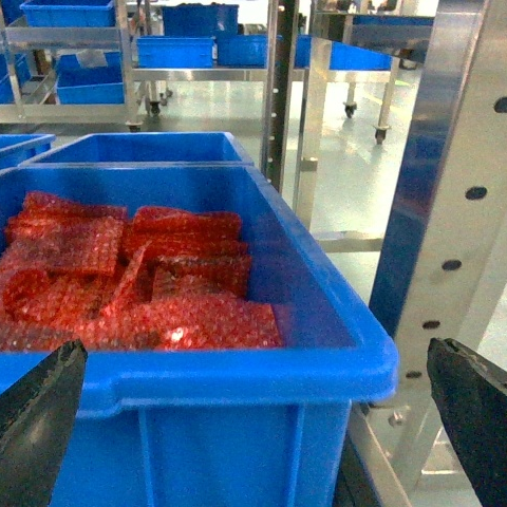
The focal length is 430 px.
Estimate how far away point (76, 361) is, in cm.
9.4
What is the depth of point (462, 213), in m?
0.256
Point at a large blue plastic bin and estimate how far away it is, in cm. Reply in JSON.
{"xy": [148, 148], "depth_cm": 102.9}
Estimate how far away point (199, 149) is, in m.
1.039
